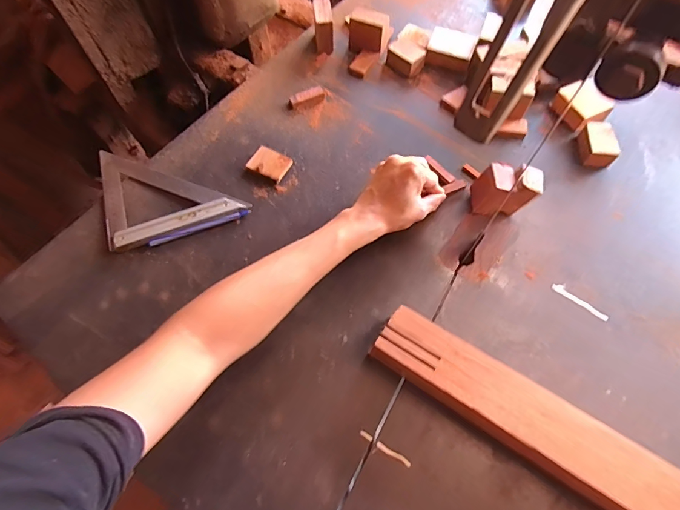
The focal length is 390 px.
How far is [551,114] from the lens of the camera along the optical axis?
0.611m

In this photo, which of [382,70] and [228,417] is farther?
[382,70]

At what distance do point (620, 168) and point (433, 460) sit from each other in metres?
0.476

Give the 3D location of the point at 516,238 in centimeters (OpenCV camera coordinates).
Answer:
(22.9, -2.2, 51.8)

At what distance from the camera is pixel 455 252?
0.510 meters

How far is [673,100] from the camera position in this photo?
0.606m

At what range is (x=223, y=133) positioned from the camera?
601mm

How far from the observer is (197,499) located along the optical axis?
1.262 ft

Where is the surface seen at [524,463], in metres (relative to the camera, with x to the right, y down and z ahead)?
(0.186, 0.210, 0.403)

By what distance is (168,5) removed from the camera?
2.261 ft

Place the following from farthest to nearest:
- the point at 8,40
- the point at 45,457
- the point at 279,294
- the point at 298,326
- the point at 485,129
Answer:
the point at 8,40, the point at 298,326, the point at 279,294, the point at 45,457, the point at 485,129

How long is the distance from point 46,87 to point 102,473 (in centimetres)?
112.5

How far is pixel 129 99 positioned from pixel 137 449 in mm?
698

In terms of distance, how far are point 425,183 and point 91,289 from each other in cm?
43.9

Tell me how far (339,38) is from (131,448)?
689 millimetres

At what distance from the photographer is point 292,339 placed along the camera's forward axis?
45.3 cm

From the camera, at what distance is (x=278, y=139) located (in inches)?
23.43

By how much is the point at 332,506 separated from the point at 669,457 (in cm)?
34.1

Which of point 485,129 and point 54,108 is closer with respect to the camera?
point 485,129

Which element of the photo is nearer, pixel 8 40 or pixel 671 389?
pixel 671 389

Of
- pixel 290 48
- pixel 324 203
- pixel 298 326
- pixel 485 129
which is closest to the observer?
pixel 485 129

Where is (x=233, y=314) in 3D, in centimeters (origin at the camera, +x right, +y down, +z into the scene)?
(-10.3, 5.7, 37.2)

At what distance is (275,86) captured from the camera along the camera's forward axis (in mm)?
637
